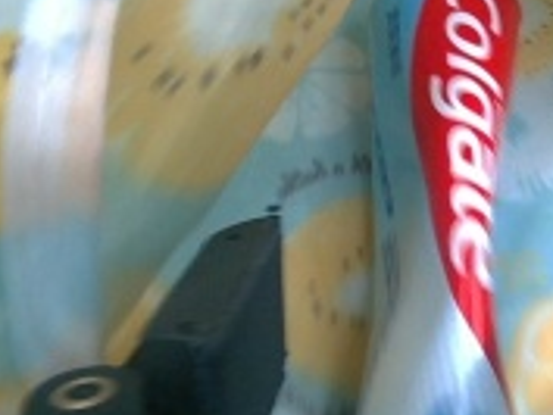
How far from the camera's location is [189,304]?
0.259 feet

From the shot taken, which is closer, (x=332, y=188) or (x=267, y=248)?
(x=267, y=248)

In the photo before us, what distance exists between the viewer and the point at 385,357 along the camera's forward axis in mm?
114

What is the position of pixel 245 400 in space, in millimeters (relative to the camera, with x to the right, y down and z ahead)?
(-3, 23, 82)

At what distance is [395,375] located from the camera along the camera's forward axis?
4.40 inches

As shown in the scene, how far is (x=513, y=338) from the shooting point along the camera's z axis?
14.7 centimetres

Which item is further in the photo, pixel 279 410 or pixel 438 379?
pixel 279 410

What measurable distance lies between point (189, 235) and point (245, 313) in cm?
7.7

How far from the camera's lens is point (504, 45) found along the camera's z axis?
0.412ft

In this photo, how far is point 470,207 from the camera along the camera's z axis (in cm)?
11.7

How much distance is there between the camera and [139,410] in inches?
2.56

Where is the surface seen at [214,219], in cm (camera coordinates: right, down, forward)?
(-1.4, 0.3, 16.1)

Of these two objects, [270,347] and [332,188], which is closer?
[270,347]

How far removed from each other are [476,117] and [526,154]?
0.05m

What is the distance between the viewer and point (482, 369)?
105mm

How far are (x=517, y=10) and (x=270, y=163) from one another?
0.07m

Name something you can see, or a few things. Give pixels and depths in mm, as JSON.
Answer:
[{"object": "Colgate toothpaste tube", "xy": [448, 179], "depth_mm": 120}]

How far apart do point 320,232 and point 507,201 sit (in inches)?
1.88
